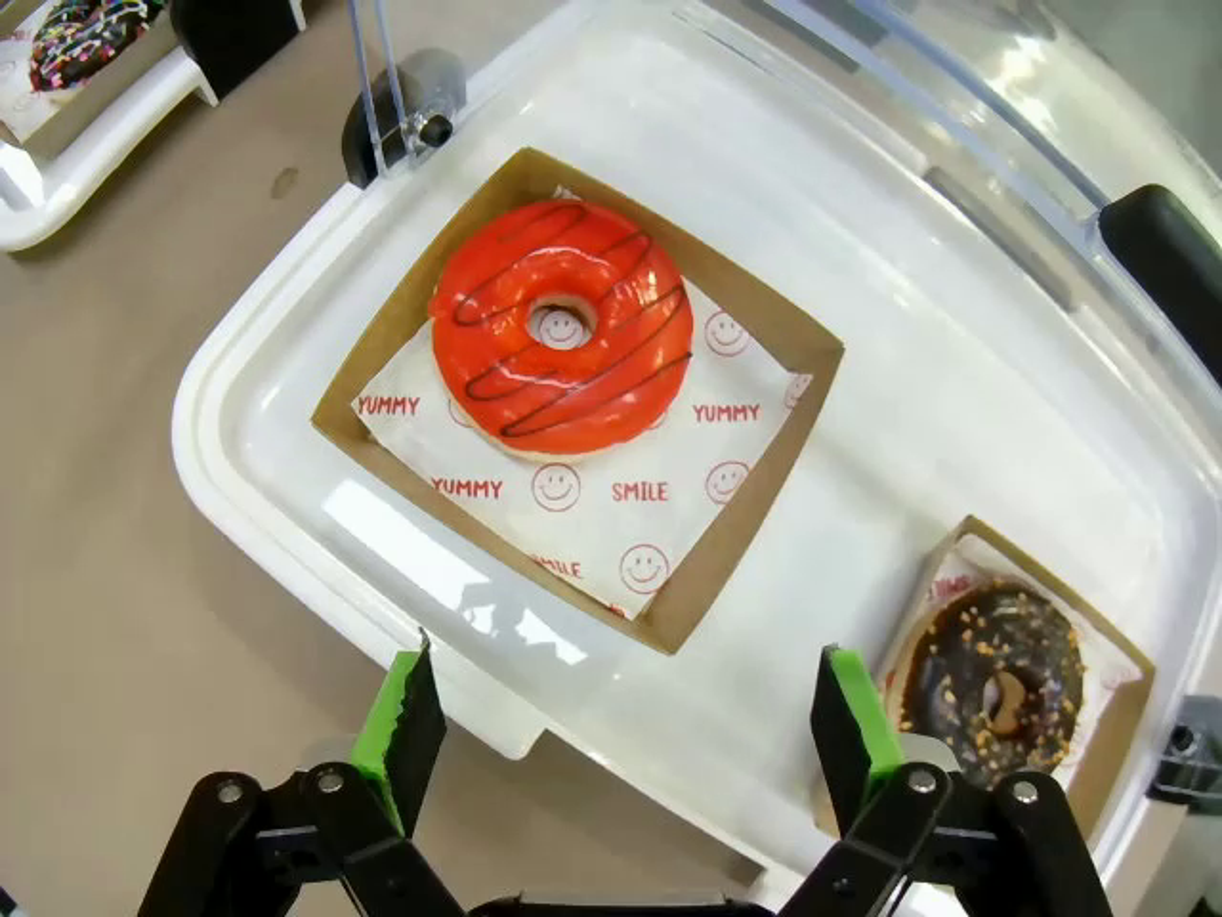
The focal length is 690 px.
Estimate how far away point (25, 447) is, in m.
0.226
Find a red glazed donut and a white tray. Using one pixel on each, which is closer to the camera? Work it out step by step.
Red glazed donut: at (541, 400), depth ~ 22.0 cm
White tray: at (986, 402), depth ~ 27.9 cm
Depths: 22.0 < 27.9
Answer: red glazed donut
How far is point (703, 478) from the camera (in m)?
0.255
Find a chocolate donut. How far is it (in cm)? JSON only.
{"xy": [990, 686], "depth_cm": 23.4}
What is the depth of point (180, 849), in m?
0.071
